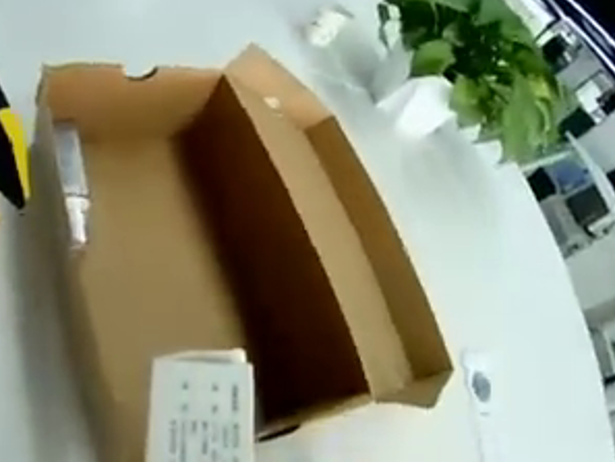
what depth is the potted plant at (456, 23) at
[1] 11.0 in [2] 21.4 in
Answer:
2
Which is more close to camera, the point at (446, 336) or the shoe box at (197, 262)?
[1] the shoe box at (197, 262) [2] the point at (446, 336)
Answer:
1
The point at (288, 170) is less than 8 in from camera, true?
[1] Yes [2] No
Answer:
2
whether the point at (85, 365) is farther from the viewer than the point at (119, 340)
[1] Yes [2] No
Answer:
2
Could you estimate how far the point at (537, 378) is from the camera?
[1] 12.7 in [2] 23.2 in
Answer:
2
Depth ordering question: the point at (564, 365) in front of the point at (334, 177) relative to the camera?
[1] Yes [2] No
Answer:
2
